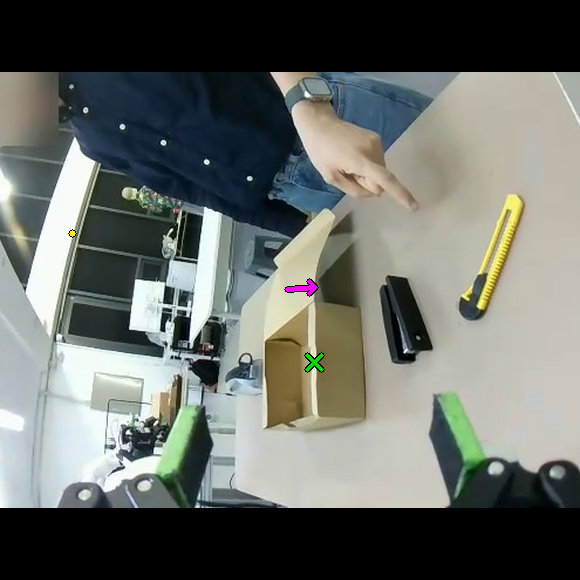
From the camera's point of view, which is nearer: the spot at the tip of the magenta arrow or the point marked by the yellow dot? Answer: spot at the tip of the magenta arrow
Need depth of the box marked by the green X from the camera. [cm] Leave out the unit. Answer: 63.0
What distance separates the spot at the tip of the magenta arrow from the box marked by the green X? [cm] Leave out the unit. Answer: 12.3
